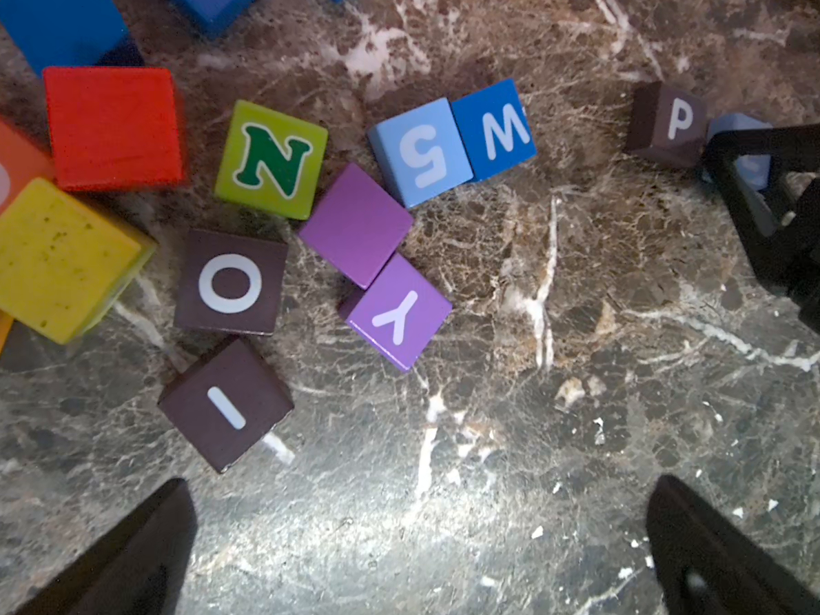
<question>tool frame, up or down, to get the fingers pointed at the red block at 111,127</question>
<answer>up</answer>
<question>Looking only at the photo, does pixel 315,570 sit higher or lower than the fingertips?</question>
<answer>lower</answer>
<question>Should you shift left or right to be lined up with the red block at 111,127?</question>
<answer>left</answer>
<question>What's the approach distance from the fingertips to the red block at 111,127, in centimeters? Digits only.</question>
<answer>5.8</answer>
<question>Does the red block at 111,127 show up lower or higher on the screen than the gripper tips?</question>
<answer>higher</answer>
